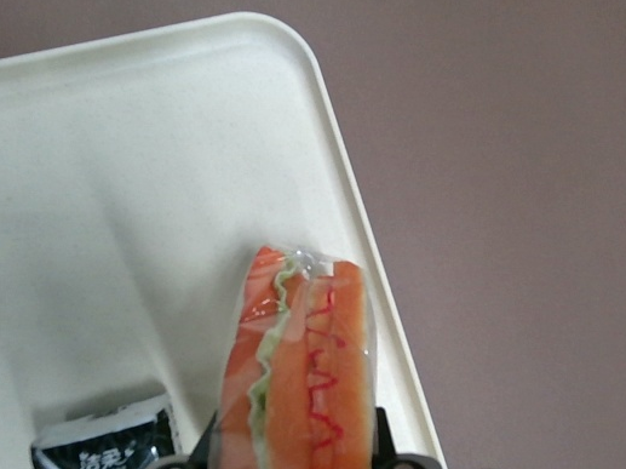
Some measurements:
Relative to the hand, does the small black packet seen at (104, 455) fall on the left or right? -> left
How far ahead, along the approach direction, is the small black packet seen at (104, 455) from the gripper fingers? In cm, please. Leave out the unit. -> 2.9
How far is the sandwich seen at (298, 376) from my fingertips? In cm, please. Leave out the unit. -> 3.5
State the up/down offset of the small black packet seen at (104, 455) from the gripper's pointing line in the gripper's frame. In cm, please. Leave out the unit. Count down as positive. -> 2.7
